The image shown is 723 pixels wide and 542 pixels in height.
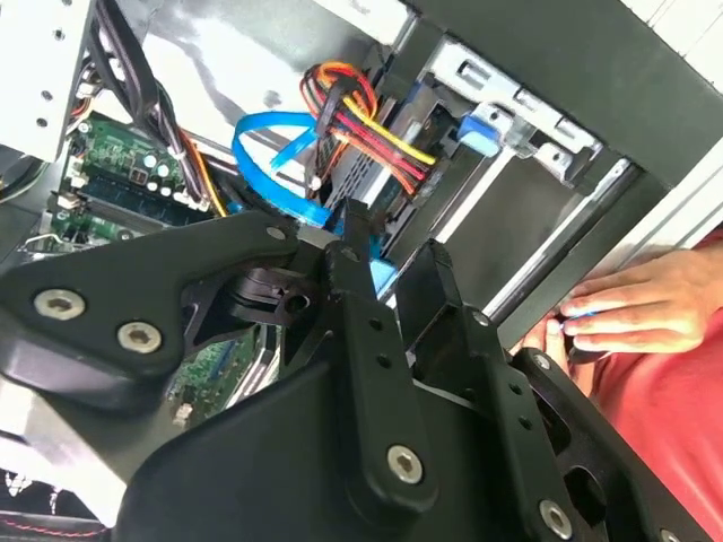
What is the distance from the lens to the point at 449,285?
0.13 m

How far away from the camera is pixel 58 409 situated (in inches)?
2.46

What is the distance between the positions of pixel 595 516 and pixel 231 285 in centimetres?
9.3

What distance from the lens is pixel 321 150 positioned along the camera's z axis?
0.28 metres

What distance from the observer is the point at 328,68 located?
18.8 cm

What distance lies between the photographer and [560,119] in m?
0.17

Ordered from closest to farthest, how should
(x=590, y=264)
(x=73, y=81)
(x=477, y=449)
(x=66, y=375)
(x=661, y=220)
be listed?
(x=66, y=375)
(x=477, y=449)
(x=73, y=81)
(x=590, y=264)
(x=661, y=220)

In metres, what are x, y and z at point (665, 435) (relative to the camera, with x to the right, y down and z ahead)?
(0.386, 0.209, 0.557)

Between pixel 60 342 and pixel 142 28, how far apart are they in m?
0.22

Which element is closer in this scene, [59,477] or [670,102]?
[59,477]

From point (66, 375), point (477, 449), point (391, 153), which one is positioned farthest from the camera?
point (391, 153)

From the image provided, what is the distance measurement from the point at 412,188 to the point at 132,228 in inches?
9.26

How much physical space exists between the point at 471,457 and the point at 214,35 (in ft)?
0.97

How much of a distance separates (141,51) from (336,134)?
84mm

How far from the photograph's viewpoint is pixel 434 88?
188 millimetres

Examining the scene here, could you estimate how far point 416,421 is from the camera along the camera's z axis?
0.07 metres

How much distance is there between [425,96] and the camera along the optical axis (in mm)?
190

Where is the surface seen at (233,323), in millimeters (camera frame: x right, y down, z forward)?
(-31, 13, 110)

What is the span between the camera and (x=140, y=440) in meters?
0.07

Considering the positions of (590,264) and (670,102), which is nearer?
(670,102)

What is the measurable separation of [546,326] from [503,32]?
1.214 feet

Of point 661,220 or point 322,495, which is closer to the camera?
point 322,495

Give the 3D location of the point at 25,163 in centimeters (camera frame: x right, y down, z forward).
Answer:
(-22.3, -7.1, 29.6)
